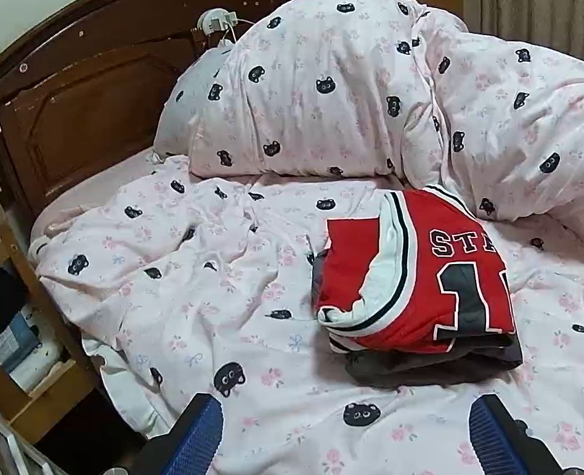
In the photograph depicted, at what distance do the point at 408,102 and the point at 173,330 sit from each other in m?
0.447

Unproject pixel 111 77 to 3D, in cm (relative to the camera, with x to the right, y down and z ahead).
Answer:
(-54.4, -49.1, 96.6)

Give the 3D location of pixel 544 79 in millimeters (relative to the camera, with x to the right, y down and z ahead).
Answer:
(348, -246, 423)

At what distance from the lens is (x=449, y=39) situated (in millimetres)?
538

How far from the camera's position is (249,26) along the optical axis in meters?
1.238

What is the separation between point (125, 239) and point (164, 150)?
0.488 metres

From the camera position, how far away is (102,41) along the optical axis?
90.9cm

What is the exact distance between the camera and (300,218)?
57.7cm

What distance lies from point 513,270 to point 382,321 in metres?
0.273

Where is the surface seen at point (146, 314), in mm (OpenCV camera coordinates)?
(-165, 80, 396)

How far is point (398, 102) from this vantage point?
1.747ft

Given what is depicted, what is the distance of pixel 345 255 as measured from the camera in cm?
36.7

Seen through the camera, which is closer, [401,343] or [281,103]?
[401,343]

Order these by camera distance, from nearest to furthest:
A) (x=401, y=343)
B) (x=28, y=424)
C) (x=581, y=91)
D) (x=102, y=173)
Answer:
(x=401, y=343)
(x=581, y=91)
(x=28, y=424)
(x=102, y=173)

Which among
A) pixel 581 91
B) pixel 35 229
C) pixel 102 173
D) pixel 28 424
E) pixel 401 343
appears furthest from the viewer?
pixel 102 173

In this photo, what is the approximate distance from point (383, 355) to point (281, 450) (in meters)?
0.117

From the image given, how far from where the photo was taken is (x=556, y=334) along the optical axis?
0.314 metres

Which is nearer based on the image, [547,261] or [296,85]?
[547,261]

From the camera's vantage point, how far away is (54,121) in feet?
2.855

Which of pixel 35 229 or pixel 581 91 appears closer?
pixel 581 91

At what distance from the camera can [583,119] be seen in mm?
366

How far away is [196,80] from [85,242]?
20.10 inches

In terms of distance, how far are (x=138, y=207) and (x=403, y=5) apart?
23.97 inches
